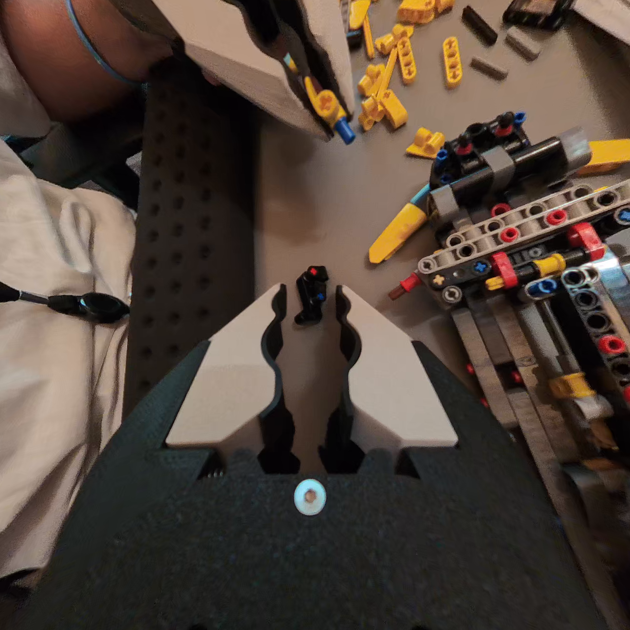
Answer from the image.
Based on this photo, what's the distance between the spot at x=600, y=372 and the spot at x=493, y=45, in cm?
18.7 cm.
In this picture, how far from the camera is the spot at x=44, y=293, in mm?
199 mm.
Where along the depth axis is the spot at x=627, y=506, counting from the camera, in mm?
92 mm.
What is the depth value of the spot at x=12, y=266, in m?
0.197 m.
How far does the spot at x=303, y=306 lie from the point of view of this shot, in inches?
6.2 in.
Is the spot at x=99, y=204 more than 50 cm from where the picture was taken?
Nope.
